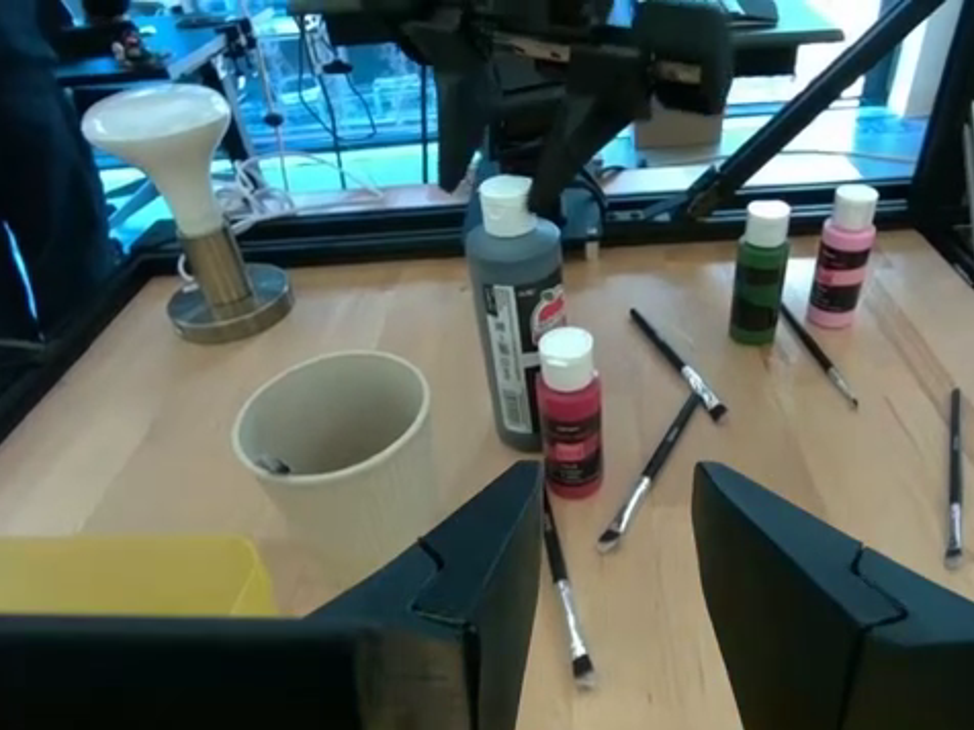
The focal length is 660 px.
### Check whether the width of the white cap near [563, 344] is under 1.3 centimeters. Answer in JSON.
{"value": false}

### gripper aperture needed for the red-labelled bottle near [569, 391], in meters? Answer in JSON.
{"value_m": 0.031}

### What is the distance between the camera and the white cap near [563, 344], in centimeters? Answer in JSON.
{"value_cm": 32.6}

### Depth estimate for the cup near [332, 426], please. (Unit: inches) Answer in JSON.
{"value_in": 12.8}

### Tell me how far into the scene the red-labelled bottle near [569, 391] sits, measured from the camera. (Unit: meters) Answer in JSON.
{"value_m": 0.331}

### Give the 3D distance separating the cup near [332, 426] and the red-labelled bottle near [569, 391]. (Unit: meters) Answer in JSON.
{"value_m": 0.118}

